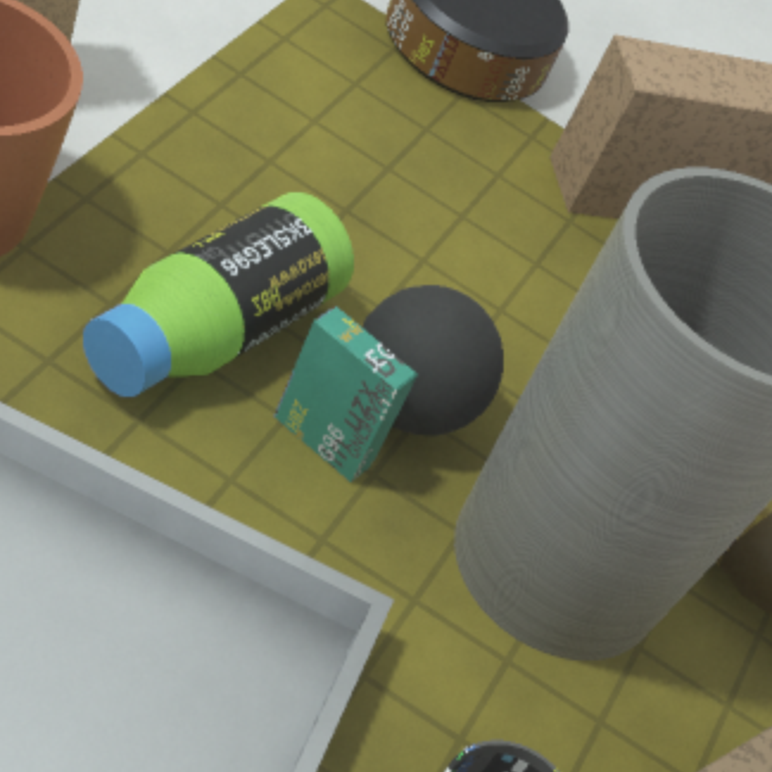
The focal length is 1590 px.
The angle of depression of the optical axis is 45°.
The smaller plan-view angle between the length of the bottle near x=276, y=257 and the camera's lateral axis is 50°.
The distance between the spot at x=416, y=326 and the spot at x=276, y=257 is 59 mm.
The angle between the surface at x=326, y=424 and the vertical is 0°.
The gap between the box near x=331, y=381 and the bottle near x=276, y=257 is 20 mm.
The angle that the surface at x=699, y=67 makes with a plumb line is 90°.
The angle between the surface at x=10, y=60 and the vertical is 6°.
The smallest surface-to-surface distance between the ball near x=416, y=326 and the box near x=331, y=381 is 6 mm.
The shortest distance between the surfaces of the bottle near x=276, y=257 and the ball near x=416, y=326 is 20 mm.
